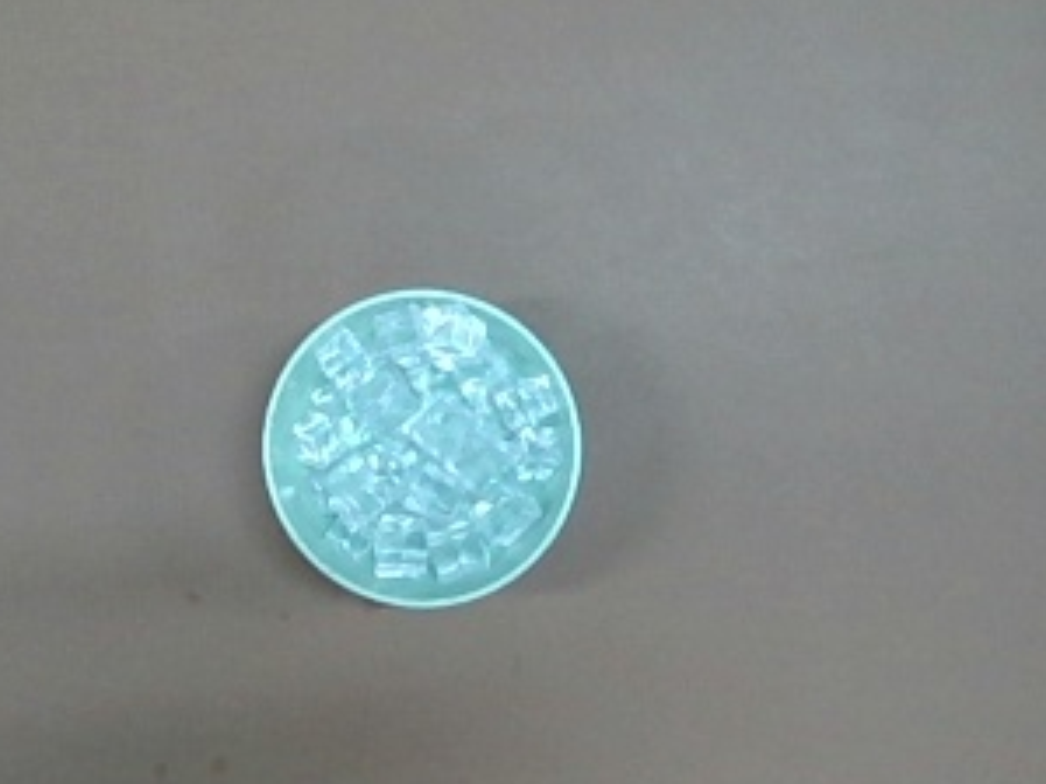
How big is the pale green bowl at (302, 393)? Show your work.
True span: about 13.5 cm
Edge pixels: (264, 449), (582, 449)
Span in pixels = 582 - 264 = 318 px
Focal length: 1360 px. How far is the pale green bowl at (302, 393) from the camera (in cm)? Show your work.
Depth = focal length * true span / span in pixels = 1360 * 13.5 / 318 = 57.7 cm
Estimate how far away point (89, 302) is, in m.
0.62
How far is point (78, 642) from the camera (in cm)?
63.4
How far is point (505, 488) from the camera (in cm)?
58.4
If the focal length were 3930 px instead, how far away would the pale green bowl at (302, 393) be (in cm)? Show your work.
Depth = focal length * true span / span in pixels = 3930 * 13.5 / 318 = 166.8 cm
